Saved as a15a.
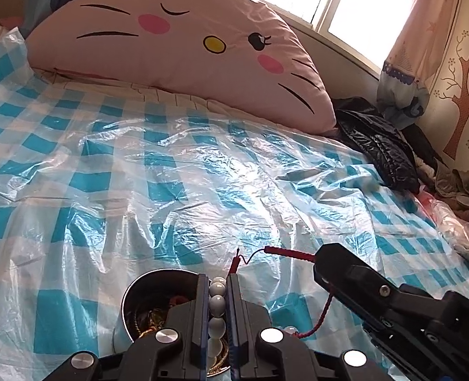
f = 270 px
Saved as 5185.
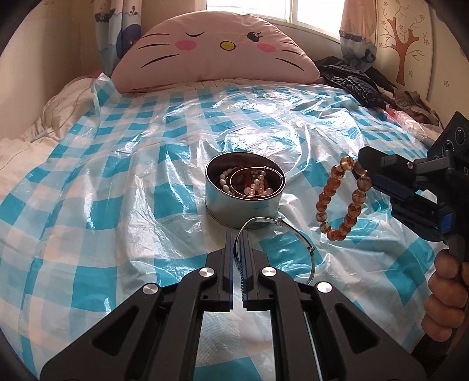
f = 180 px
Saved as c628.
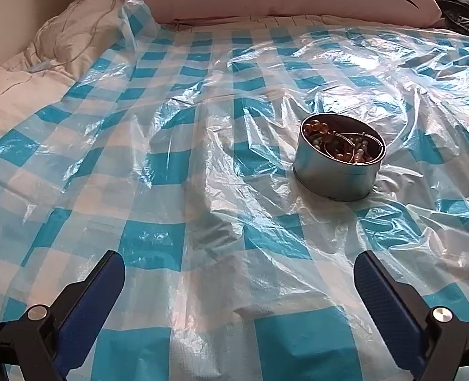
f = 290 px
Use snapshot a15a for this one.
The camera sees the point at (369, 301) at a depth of 10.6 centimeters.
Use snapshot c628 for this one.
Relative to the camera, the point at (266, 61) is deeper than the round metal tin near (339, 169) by 32.7 centimeters.
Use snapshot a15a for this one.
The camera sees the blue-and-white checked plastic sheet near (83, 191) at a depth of 30.6 centimeters.
